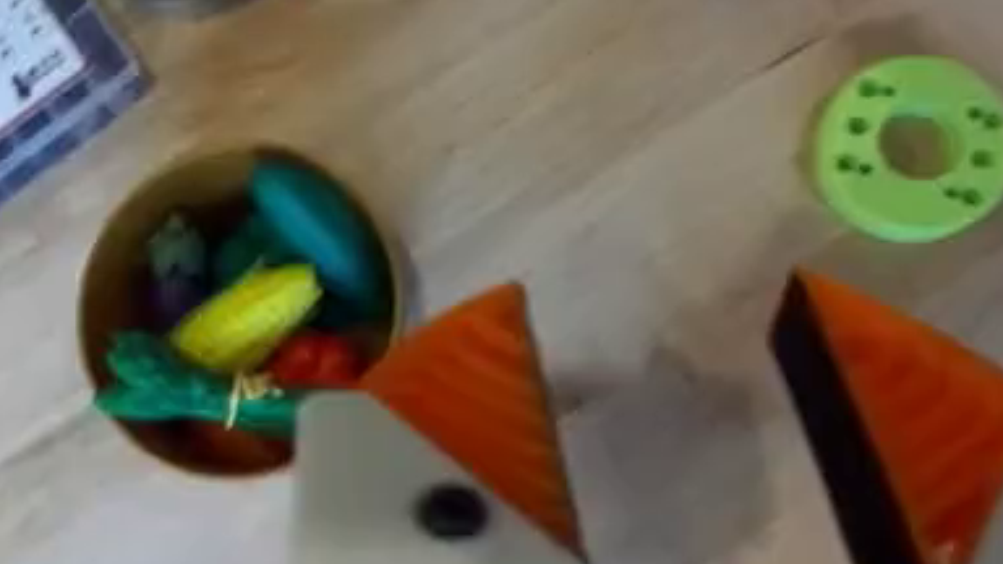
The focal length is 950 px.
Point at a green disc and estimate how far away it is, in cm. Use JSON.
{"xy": [915, 139], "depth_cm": 46.7}
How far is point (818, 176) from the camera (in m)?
0.46
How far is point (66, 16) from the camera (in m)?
0.51
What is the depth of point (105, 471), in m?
0.49
